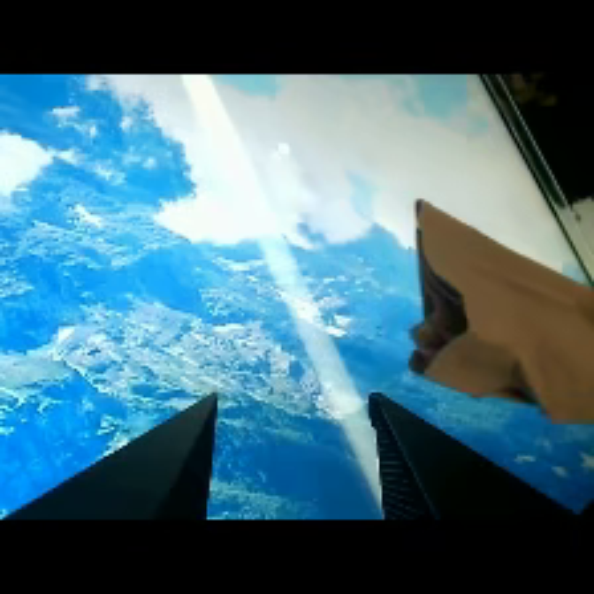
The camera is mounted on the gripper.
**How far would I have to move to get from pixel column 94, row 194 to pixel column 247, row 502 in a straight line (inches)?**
They're about 11.2 inches apart.

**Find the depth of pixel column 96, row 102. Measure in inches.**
Estimated at 22.7 inches.

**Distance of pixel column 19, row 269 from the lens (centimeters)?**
47.1 centimeters from the camera.

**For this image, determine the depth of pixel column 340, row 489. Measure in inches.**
It's roughly 22.2 inches from the lens.

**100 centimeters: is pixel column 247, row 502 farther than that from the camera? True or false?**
false

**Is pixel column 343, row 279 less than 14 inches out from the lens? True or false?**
false

